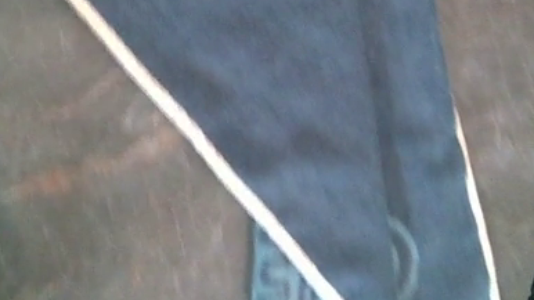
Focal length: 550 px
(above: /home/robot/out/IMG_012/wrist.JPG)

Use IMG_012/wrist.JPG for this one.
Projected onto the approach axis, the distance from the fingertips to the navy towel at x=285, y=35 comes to 201 mm.
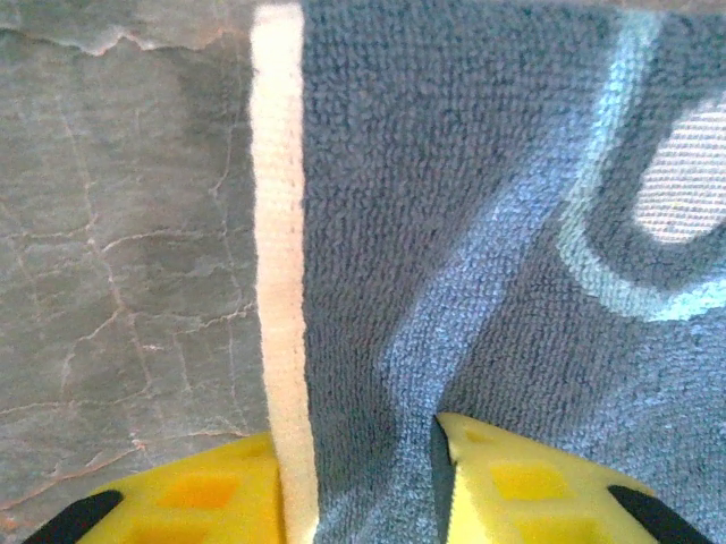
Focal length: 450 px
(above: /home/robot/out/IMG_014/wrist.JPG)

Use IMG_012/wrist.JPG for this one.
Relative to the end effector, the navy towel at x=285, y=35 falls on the right.
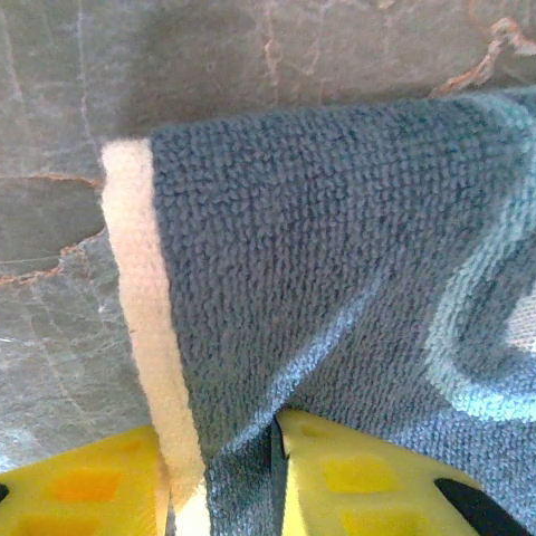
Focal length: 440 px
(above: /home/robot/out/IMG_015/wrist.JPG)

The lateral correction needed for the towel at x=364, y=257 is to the right.
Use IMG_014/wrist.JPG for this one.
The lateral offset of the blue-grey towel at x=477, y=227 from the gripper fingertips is 21 mm right.
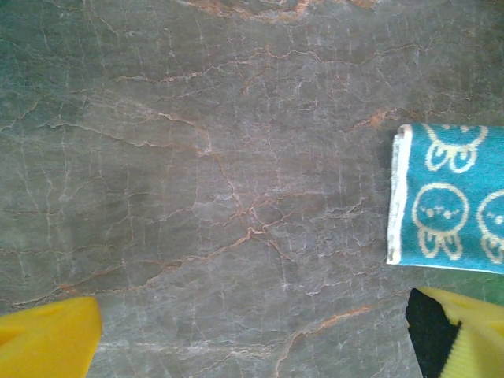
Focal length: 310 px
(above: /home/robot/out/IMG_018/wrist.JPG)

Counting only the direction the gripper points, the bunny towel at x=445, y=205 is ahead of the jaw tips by 169 mm.
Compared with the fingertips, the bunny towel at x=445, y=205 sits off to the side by 168 mm right.
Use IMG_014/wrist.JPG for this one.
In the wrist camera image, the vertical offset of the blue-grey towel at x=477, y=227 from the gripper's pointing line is 43 mm up.
